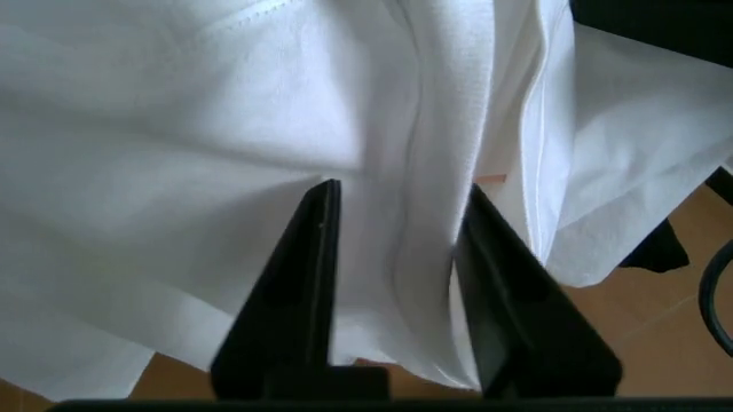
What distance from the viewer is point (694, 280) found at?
115.7 cm

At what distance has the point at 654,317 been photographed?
3.694ft

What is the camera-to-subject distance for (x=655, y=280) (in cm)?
117.6

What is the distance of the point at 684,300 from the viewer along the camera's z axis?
1.138 meters

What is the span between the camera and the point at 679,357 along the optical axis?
1063mm

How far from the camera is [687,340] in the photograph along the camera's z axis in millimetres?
1081

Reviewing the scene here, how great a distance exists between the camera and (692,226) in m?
1.251
